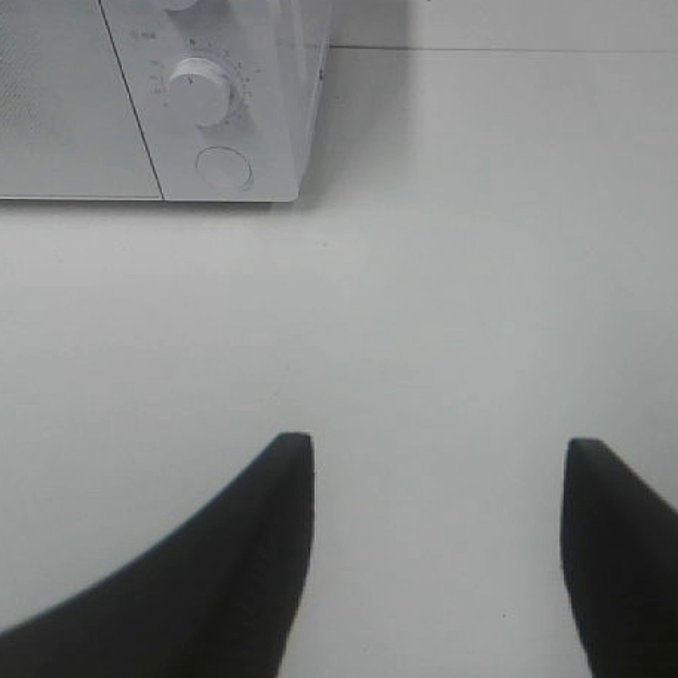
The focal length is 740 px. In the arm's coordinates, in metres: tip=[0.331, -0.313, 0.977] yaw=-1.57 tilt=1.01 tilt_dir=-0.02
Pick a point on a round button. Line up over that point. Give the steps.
Round button: pixel (224, 165)
Where the gripper would land: below the image
Offset right in the image ≈ -0.128 m
Offset up in the image ≈ 0.313 m
Image right, in the arm's axes = (cos(yaw), sin(yaw)) = (cos(-1.57), sin(-1.57)) = (0.001, -1.000)
Image up, in the arm's axes = (-sin(yaw), cos(yaw)) = (1.000, 0.001)
Move = offset right × image right + offset up × image up = -0.128 × (0.001, -1.000) + 0.313 × (1.000, 0.001) = (0.313, 0.128) m
Target = tip + move = (0.331, -0.313) + (0.313, 0.128) = (0.644, -0.185) m
Length of the move = √(0.313² + 0.128²) = 0.338 m
Already lined up (within 0.02 m)? 0.338 ≥ 0.02, so no
